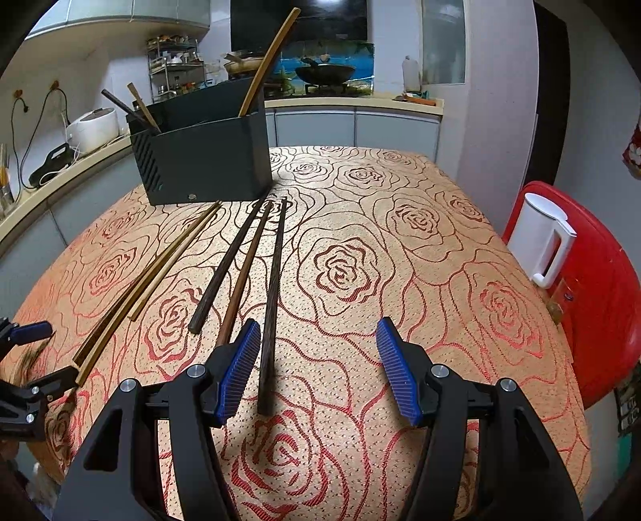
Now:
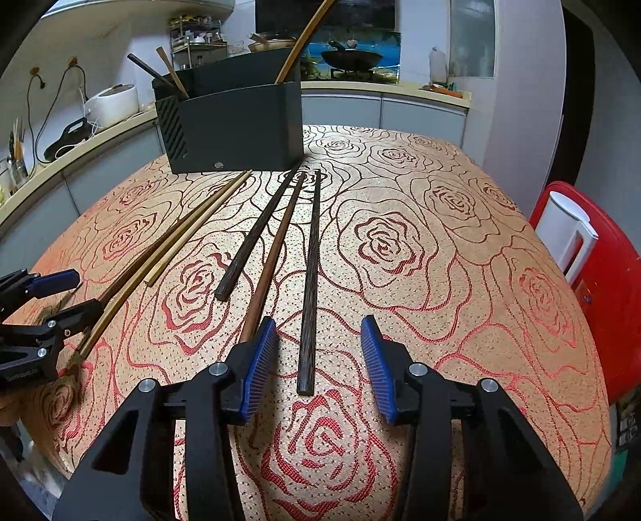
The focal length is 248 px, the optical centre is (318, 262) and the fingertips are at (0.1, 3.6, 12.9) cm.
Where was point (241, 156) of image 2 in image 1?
[212, 187]
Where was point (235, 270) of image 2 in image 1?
[205, 305]
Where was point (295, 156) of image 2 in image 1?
[264, 184]
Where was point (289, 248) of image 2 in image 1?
[253, 281]
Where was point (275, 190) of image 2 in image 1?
[243, 222]
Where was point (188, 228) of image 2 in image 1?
[164, 264]
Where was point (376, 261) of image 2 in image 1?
[332, 290]
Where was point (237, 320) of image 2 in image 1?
[208, 351]
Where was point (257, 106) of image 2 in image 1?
[222, 140]
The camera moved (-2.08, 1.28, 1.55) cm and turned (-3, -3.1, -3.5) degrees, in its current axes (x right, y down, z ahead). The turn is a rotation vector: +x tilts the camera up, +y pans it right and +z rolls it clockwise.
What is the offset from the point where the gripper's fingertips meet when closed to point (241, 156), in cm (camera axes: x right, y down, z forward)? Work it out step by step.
Same point in image 1: (212, 187)
Lens distortion: too large to triangulate
Depth: about 29.0 cm
Right of the camera: about -10.0 cm
Down from the camera: about -13.9 cm
From the fingertips = (right, down, depth) - fingertips = (-10.0, -13.9, 29.0) - (0.1, 3.6, 12.9) = (-10.1, -17.5, 16.1) cm
Would the fingertips close on that exact spot? no
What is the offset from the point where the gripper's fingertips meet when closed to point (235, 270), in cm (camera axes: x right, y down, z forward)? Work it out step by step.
Same point in image 1: (205, 305)
Lens distortion: too large to triangulate
Depth: about 15.8 cm
Right of the camera: about -5.5 cm
Down from the camera: about 0.5 cm
From the fingertips = (right, down, depth) - fingertips = (-5.5, 0.5, 15.8) - (0.1, 3.6, 12.9) = (-5.6, -3.1, 2.9) cm
Would the fingertips close on that exact spot? no
